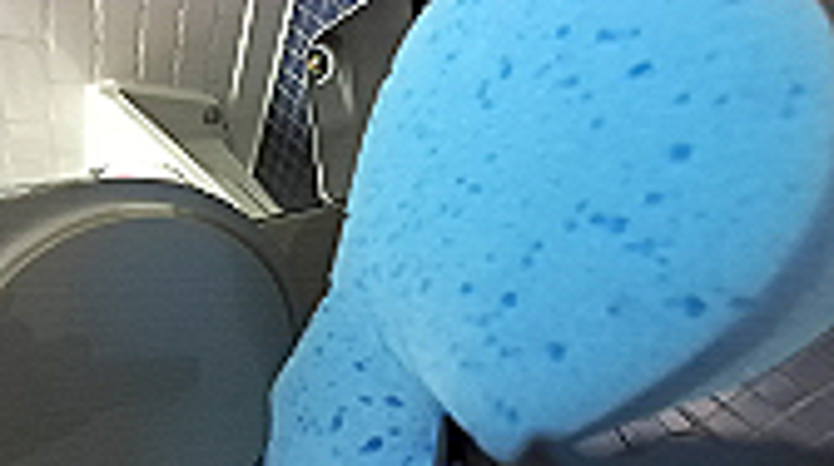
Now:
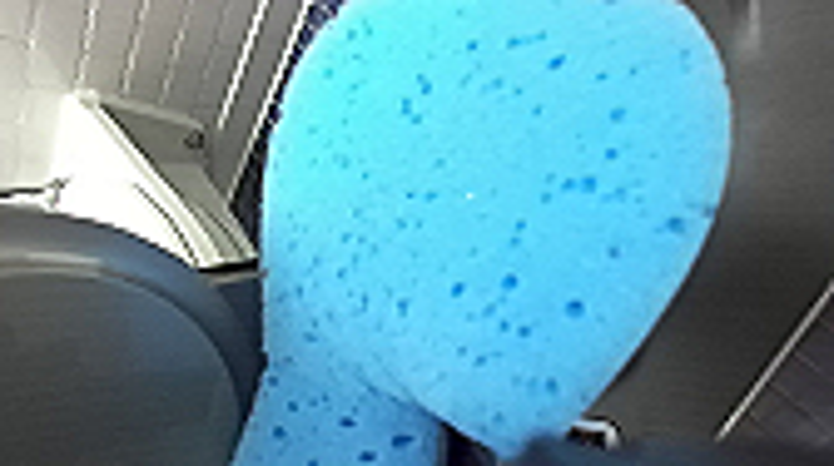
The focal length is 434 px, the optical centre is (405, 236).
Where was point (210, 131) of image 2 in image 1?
[225, 104]
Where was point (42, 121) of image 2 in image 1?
[71, 115]
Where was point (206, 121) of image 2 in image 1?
[219, 95]
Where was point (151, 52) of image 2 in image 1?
[158, 34]
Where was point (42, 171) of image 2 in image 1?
[78, 162]
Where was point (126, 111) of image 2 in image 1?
[145, 95]
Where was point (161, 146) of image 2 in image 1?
[182, 125]
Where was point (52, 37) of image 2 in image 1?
[66, 32]
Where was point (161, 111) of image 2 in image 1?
[176, 91]
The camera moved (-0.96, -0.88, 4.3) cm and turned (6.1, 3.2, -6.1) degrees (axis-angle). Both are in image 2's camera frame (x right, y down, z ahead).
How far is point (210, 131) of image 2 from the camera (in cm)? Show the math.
Match in image 1: (225, 104)
Lens distortion: small
With the camera's turn undone = (225, 104) rotated by (-6.1, -3.2, 6.1) degrees = (214, 131)
Disparity in x = 214 − 210 = 4 px, too small to triangulate
Depth ≈ 104.0 cm
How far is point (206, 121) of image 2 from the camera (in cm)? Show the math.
Match in image 1: (219, 95)
Lens distortion: small
With the camera's turn undone = (219, 95) rotated by (-6.1, -3.2, 6.1) degrees = (210, 122)
Disparity in x = 210 − 206 = 4 px, too small to triangulate
Depth ≈ 102.0 cm
